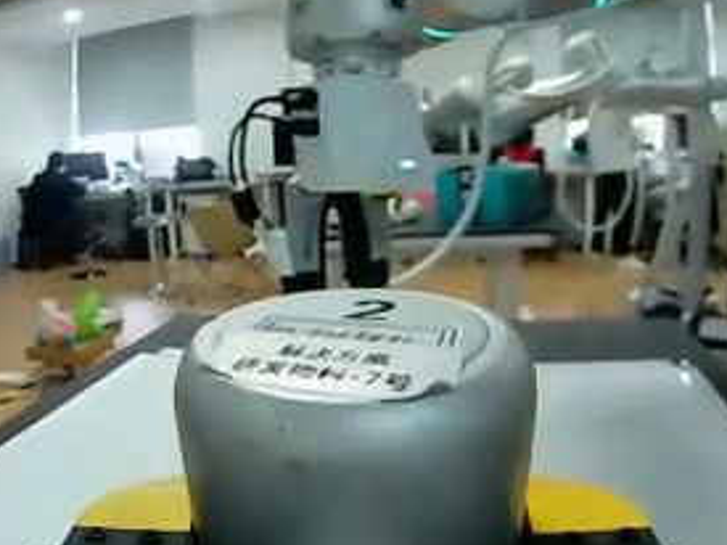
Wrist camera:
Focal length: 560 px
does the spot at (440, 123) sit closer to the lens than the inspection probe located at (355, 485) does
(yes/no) No.
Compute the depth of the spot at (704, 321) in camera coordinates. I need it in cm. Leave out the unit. 184.5
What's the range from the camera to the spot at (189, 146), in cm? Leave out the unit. 517.3
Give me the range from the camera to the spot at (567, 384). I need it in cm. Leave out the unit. 49.0
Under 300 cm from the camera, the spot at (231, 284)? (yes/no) No.
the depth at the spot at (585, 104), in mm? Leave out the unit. 1386
